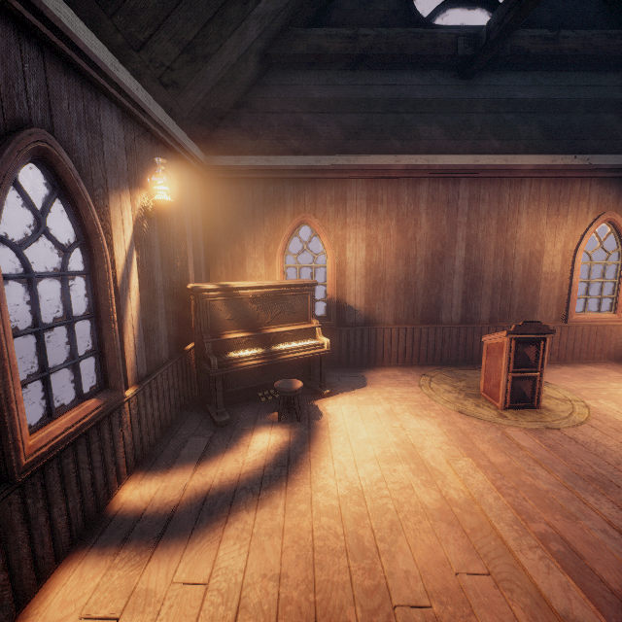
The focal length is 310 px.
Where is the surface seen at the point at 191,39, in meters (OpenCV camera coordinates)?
(-1.47, -3.34, 3.83)

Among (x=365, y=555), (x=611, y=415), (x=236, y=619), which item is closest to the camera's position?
(x=236, y=619)

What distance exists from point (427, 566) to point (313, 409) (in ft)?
8.37

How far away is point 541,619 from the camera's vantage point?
1910mm

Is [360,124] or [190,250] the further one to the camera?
[360,124]

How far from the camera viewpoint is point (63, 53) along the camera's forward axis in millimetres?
2348

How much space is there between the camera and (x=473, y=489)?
296 cm

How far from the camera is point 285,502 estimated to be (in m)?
2.85

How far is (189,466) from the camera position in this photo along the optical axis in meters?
3.36

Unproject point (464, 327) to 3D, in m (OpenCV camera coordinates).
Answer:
(3.17, 0.33, 6.45)

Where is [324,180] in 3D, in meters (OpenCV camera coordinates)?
(0.25, -2.51, 5.96)

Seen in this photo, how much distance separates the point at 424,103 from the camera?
5.84 meters

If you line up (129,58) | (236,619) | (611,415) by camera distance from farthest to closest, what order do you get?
(611,415)
(129,58)
(236,619)

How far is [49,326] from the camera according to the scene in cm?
227

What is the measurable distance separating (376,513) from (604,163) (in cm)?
755

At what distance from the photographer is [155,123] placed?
3.84 metres

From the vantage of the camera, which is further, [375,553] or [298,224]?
[298,224]

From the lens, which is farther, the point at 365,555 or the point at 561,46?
the point at 561,46

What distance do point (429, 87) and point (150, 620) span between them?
7.88 metres

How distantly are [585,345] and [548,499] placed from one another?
5.28 m

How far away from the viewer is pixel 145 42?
3.38m

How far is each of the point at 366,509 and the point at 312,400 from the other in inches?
88.4

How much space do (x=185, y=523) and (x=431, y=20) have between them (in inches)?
326
